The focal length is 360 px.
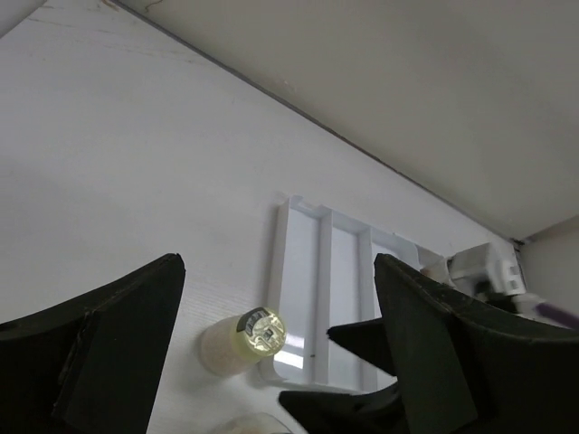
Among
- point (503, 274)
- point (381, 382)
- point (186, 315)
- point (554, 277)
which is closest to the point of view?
point (503, 274)

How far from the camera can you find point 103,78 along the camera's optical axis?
0.49m

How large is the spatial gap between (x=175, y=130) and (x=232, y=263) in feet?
0.70

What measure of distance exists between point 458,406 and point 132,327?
8.7 centimetres

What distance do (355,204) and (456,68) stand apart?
11.33 inches

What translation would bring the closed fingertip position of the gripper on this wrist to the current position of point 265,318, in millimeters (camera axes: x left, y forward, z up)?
(20, 191, -77)

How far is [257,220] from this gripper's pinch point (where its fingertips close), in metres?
0.37

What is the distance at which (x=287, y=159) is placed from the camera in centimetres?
61.1

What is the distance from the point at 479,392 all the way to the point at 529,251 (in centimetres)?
108.7

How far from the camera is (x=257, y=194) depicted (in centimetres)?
54.1

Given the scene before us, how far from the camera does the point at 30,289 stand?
1.115ft

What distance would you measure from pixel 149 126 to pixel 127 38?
0.17 m

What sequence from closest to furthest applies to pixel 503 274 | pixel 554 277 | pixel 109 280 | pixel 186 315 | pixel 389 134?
pixel 503 274 → pixel 109 280 → pixel 186 315 → pixel 389 134 → pixel 554 277

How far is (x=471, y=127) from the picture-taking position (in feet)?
2.25

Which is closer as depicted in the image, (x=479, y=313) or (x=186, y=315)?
(x=479, y=313)

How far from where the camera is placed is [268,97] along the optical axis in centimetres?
65.9

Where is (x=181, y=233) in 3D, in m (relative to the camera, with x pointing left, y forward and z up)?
(0.140, 0.447, -0.015)

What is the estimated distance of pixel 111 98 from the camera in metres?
0.48

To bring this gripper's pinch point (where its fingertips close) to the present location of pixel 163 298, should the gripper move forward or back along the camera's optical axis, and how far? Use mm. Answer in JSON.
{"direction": "back", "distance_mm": 23}

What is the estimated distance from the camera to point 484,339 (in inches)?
2.59

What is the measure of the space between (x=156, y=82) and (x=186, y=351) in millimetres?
394

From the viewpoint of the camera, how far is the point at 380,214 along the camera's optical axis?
67.9 centimetres

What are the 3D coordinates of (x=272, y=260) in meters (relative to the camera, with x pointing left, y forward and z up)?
(0.027, 0.501, -0.055)

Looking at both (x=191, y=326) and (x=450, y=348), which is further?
(x=191, y=326)

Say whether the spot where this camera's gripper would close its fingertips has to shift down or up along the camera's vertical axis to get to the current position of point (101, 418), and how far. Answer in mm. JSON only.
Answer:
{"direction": "down", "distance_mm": 32}

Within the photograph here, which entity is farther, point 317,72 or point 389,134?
point 389,134

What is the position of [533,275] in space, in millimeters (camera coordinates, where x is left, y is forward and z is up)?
(-637, 925, -140)
